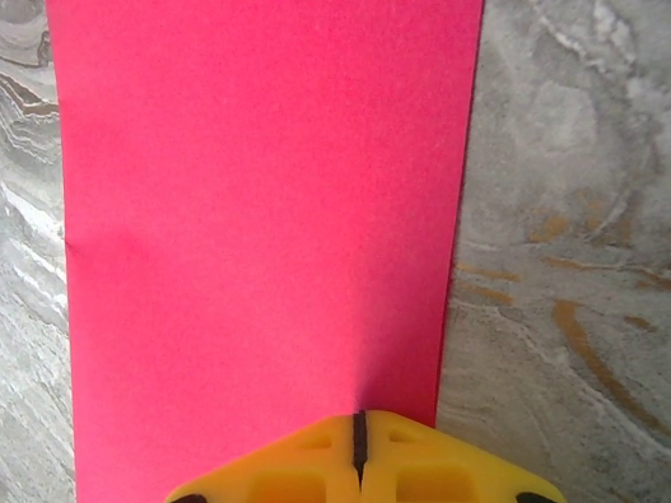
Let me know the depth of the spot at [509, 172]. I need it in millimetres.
67 millimetres, roughly.
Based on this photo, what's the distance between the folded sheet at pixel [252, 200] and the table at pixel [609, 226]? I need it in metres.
Close to 0.060 metres.
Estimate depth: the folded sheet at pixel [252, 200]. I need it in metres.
The folded sheet at pixel [252, 200] sits about 0.094 metres away.
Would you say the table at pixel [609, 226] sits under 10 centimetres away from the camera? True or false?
True.
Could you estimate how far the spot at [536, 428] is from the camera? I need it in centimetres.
That's 7.5 centimetres.
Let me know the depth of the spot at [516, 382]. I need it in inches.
Roughly 2.9 inches from the viewpoint.
